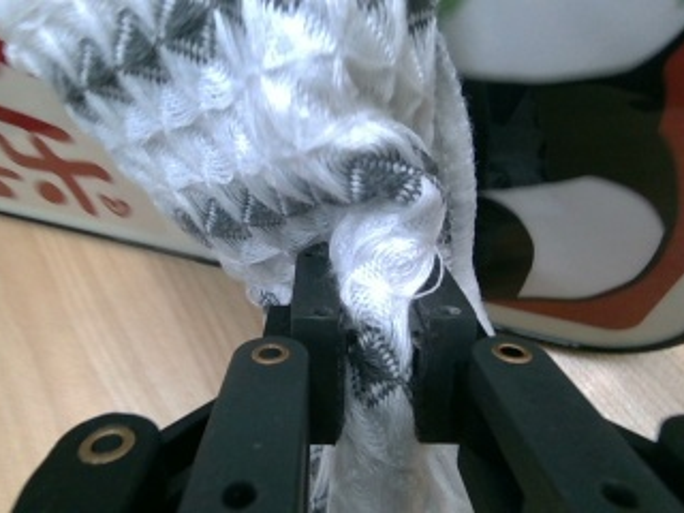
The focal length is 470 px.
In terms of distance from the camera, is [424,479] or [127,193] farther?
[127,193]

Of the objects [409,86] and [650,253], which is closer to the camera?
[409,86]

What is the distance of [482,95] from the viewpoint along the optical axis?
0.255ft

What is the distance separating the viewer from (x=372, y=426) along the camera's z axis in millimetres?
80

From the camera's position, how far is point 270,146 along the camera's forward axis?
8.2cm

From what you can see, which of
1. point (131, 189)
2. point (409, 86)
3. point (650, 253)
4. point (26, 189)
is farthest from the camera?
point (26, 189)

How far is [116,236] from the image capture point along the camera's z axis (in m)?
0.187

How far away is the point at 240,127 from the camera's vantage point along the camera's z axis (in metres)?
0.083

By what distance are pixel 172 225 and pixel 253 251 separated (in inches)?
3.22

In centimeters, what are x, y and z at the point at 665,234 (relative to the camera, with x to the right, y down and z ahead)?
(7.4, -0.5, 10.8)

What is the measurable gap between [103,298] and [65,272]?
0.96 inches

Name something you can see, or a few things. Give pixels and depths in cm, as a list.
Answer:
- cloth (227,105): 8.2 cm

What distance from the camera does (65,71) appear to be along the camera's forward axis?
83mm

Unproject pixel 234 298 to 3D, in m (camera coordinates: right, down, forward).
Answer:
(-0.040, 0.016, 0.173)

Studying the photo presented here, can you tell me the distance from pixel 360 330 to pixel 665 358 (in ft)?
0.368

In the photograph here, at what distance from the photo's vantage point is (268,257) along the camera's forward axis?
10.0cm

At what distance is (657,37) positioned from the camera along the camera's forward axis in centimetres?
7.9

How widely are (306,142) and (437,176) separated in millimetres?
24
